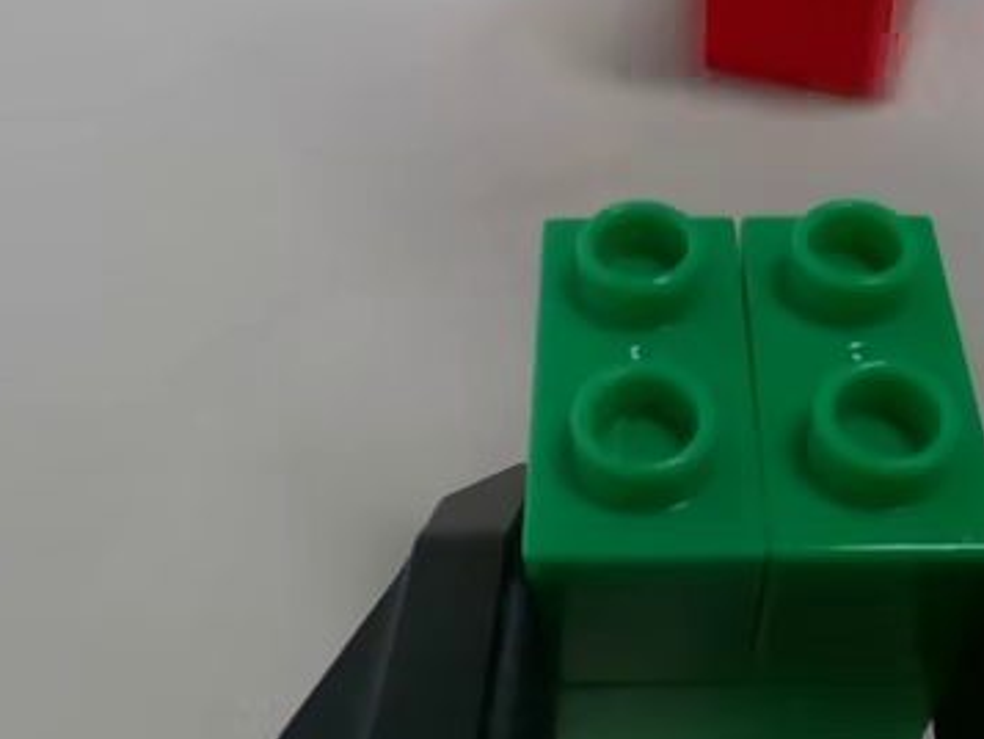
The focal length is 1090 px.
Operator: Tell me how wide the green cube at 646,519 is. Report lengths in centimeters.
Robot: 1.6 cm or so.
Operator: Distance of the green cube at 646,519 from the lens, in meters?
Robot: 0.073 m, roughly.
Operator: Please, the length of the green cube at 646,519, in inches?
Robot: Probably 1.5 in.
